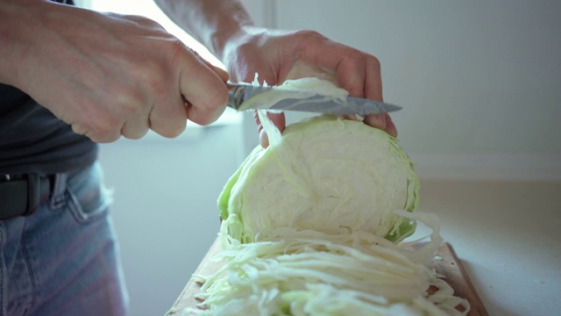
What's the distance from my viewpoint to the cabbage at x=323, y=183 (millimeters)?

752 millimeters

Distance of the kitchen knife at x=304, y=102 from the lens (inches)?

28.3 inches

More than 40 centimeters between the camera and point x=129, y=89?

yes

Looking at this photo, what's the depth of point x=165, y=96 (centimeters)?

64.0 centimeters

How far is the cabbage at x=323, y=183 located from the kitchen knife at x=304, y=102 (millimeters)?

83 millimeters

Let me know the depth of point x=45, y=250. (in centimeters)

77.7 centimeters

